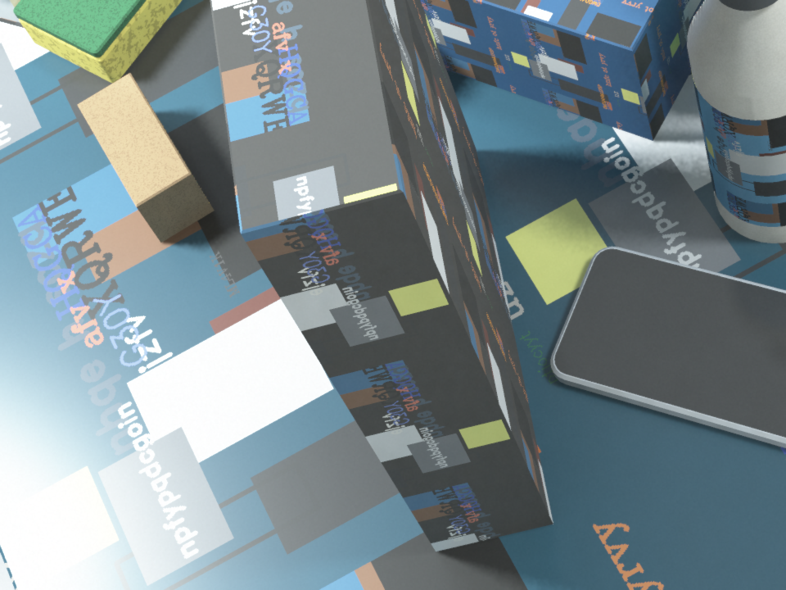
Q: How far back from the lens is the box at (384, 247)? Reply in plain English.
A: In camera coordinates, the box at (384, 247) has a depth of 63.1cm.
Q: Estimate the distance between the camera and the point at (499, 120). Reply in plain English.
A: The camera's distance to the point at (499, 120) comes out to 94.7cm.
Q: Find the distance between the point at (487, 318) and the camera. Reply in plain English.
A: The estimated depth of the point at (487, 318) from the camera is 78.0cm.
Q: If I'm looking through this camera, how far away is the point at (686, 99)? Reply in plain English.
A: The distance from the camera to the point at (686, 99) is 92.8cm.
Q: What's the depth of the point at (694, 17) in this frame? Reply in plain English.
A: In camera coordinates, the point at (694, 17) has a depth of 79.8cm.
Q: How far are the point at (487, 318) and the box at (384, 247) from each other? Reply in plain English.
A: distance from the point at (487, 318) to the box at (384, 247) is roughly 15.6cm
Q: How distant is the point at (686, 99) from the point at (647, 356)? Reply in plain English.
A: The 3D distance between the point at (647, 356) and the point at (686, 99) comes to 13.6cm.
Q: Guess how far the point at (647, 356) is from the lens. Reply in plain English.
A: The camera depth at the point at (647, 356) is 86.4cm.
